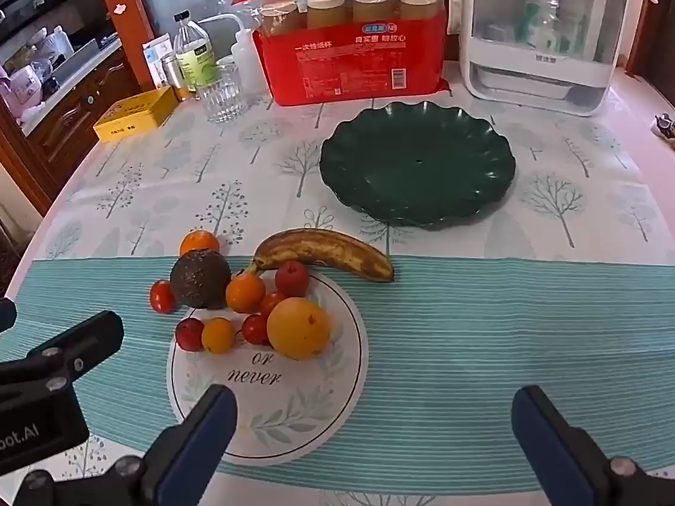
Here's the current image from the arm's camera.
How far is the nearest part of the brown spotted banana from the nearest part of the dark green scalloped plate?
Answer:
48 millimeters
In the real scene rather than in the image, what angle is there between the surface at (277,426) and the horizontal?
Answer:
3 deg
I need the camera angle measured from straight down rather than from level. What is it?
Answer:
38 deg
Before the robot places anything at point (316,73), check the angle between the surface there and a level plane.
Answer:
82 deg
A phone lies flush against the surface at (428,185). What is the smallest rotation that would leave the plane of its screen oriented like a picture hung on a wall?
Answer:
88 deg
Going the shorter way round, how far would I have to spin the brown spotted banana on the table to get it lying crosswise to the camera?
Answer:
12 deg
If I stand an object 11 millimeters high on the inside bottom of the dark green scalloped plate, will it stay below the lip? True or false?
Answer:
True
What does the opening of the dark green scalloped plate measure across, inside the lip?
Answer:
221 millimeters
